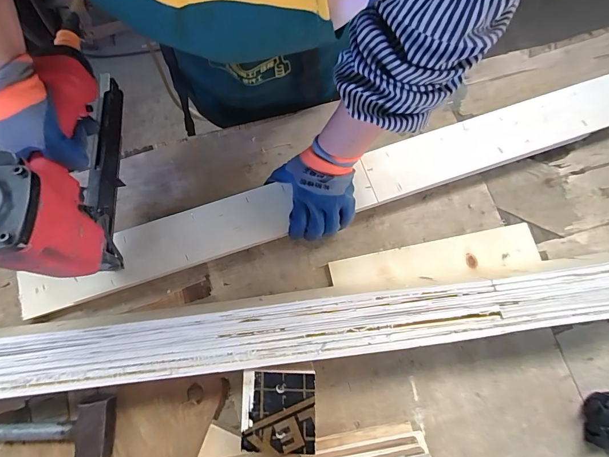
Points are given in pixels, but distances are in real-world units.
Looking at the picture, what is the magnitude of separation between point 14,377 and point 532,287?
644mm

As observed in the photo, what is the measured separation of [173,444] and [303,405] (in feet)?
0.662

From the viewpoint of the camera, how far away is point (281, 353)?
16.62 inches

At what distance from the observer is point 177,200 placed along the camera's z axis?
0.543 m

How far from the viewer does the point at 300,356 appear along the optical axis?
42.5 centimetres

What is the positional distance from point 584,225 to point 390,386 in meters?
0.381

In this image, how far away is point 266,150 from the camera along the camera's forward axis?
1.864 ft

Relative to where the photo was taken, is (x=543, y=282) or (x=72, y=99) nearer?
(x=72, y=99)

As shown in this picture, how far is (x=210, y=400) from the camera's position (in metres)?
0.488

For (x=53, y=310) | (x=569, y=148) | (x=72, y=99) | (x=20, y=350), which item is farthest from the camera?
(x=569, y=148)

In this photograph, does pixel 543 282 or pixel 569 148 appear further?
pixel 569 148

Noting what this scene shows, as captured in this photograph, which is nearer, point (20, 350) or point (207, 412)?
point (20, 350)

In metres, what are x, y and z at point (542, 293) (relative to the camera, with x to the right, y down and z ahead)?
(0.286, 0.077, 0.448)

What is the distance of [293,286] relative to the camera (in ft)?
1.728

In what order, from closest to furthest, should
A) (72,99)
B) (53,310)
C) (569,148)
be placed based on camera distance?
(72,99) < (53,310) < (569,148)

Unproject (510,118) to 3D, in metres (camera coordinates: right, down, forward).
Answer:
(0.318, -0.173, 0.554)

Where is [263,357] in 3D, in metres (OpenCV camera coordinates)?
(-0.052, 0.156, 0.420)

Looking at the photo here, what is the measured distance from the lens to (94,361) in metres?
0.403

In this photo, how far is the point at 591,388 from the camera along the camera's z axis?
1.638 ft

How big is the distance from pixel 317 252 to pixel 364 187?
123mm

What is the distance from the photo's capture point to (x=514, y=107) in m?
0.570

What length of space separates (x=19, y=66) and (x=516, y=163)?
2.223ft

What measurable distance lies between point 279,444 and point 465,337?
0.842 ft
